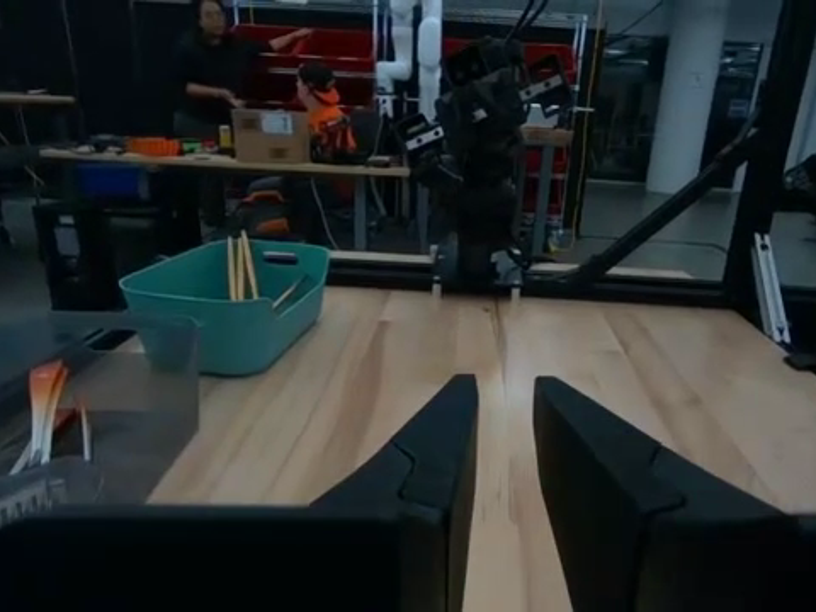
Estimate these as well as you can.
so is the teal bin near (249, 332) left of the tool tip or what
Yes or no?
Yes.
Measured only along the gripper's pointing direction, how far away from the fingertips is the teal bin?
35.1 centimetres.
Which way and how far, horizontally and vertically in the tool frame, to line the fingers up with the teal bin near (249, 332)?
19.9 centimetres left / 12.7 centimetres down.
